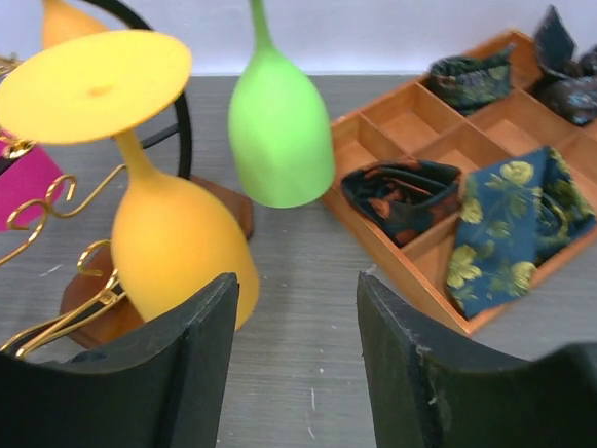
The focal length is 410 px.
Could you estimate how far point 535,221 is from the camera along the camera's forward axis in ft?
1.09

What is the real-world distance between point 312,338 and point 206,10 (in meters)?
0.45

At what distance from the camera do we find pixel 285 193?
31.5cm

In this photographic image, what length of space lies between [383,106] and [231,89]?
225 mm

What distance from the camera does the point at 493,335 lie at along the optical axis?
356mm

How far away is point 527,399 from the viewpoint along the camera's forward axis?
0.142 feet

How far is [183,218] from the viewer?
0.21 meters

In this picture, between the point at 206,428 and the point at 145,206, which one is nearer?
the point at 206,428

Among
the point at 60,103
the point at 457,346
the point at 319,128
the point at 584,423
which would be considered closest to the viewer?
the point at 584,423

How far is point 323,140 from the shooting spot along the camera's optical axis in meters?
0.31

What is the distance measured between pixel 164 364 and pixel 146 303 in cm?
15.7

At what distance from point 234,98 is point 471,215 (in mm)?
232

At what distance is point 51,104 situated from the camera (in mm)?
153

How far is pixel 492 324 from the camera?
36.2 cm

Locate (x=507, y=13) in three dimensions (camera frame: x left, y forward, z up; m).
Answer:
(-0.265, 0.512, 0.267)

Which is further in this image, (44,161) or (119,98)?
(44,161)

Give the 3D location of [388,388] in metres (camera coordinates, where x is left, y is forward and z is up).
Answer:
(-0.022, 0.097, -0.040)

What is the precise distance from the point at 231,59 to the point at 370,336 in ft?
1.87

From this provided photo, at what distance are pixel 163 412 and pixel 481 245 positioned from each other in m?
0.34

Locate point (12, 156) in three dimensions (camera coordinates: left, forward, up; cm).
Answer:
(16.9, 23.8, 4.0)

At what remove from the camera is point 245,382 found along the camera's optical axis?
35.1 cm

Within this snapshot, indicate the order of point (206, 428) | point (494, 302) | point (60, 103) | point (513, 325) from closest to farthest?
point (206, 428)
point (60, 103)
point (494, 302)
point (513, 325)

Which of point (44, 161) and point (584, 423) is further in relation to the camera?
point (44, 161)
